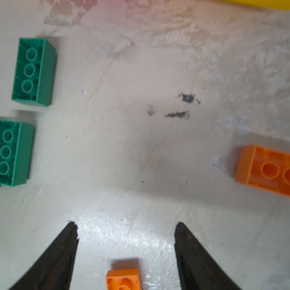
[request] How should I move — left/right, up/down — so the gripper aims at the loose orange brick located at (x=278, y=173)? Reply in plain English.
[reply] The sideways and vertical offset from the gripper's axis to the loose orange brick located at (x=278, y=173) is 4.8 in right and 0.4 in up.
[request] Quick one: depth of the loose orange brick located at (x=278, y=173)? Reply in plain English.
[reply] The distance between the lens and the loose orange brick located at (x=278, y=173) is 5.1 in.
